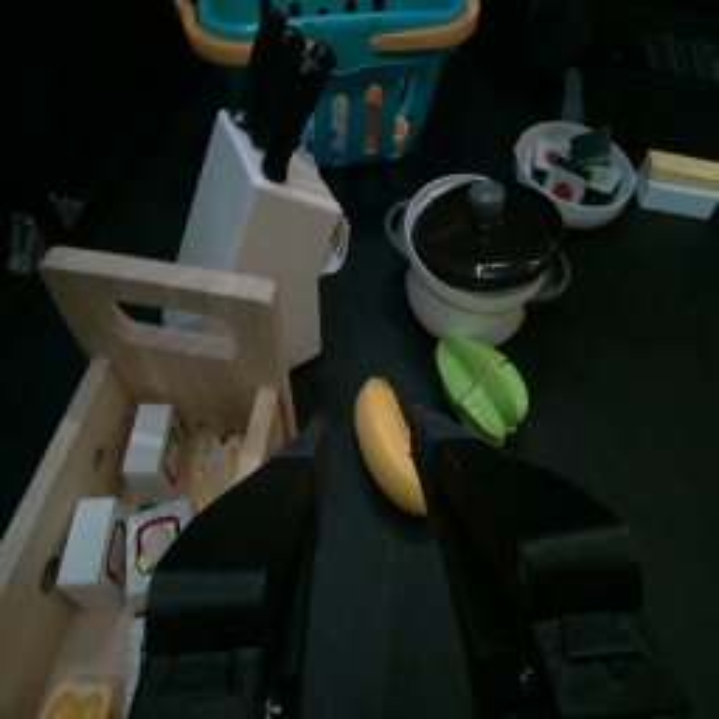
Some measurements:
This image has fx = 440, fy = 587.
<question>please estimate depth for the pot lid @ (492, 220)
Roughly is fine.</question>
<answer>That's 30 centimetres.</answer>
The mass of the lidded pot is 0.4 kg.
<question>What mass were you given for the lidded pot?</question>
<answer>The lidded pot's mass was given as 0.4 kg.</answer>
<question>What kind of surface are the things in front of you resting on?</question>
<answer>A dark, flat surface</answer>
<question>How far from the camera would you say the white knife block @ (248, 198) is? Roughly is fine.</question>
<answer>It's 23 centimetres away.</answer>
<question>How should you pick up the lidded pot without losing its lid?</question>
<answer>Keep it level, gripping the side handles</answer>
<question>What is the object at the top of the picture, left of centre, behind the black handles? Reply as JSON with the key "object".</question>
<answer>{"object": "teal basket with orange handles"}</answer>
